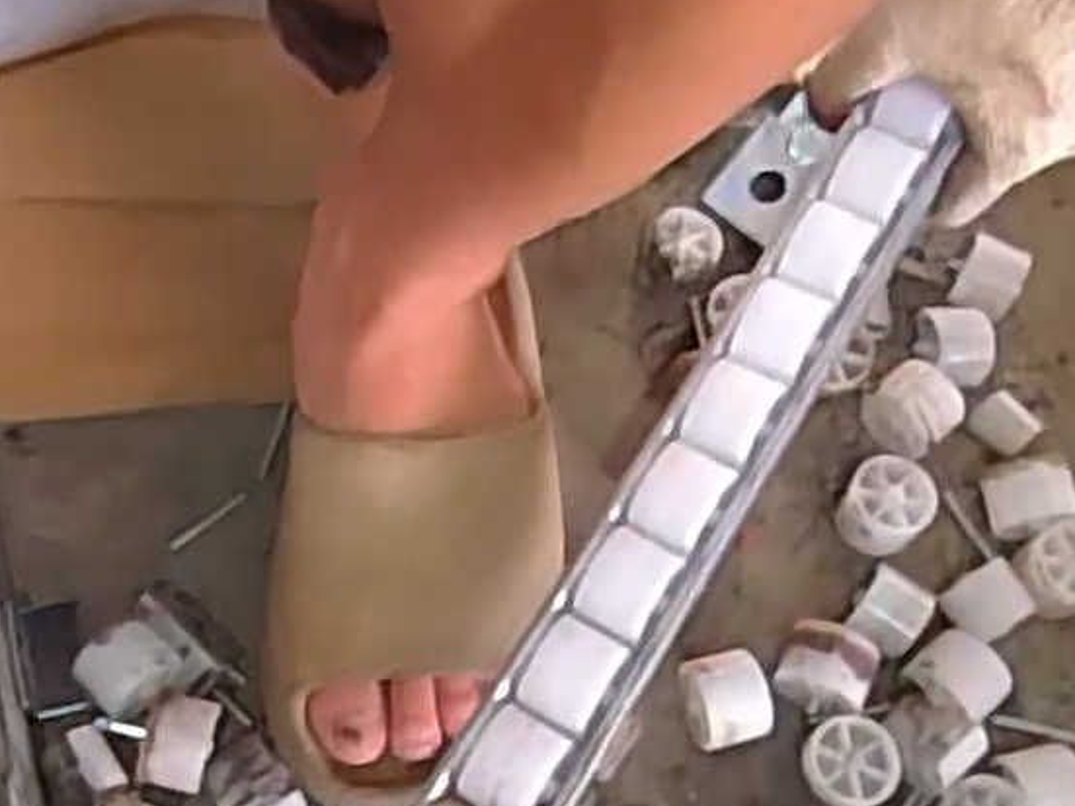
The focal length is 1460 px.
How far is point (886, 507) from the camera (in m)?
0.594
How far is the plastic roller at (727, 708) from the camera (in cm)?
56.3
